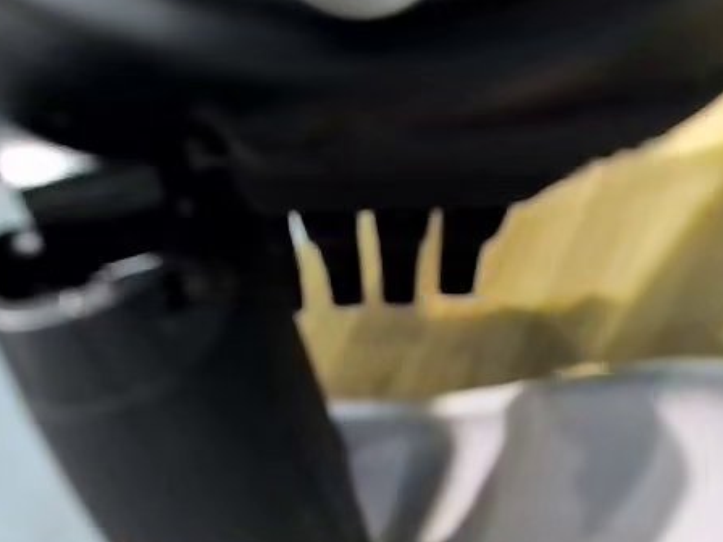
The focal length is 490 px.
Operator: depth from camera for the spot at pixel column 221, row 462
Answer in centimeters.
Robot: 7.3
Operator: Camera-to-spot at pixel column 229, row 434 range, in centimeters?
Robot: 7.2
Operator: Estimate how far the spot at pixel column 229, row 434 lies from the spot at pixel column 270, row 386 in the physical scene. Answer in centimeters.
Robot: 0.9
